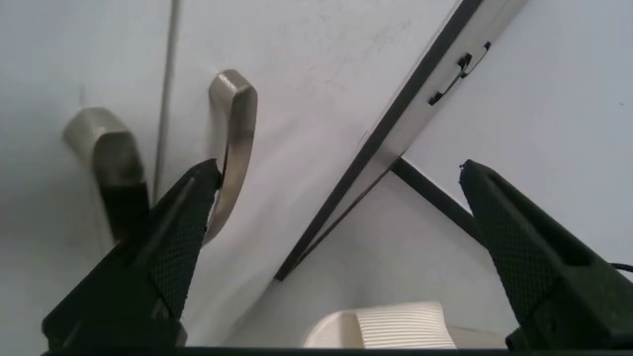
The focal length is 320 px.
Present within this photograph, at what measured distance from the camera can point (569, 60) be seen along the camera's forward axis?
871mm

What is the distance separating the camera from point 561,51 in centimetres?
88.5

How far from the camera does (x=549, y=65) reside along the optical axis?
2.927 ft
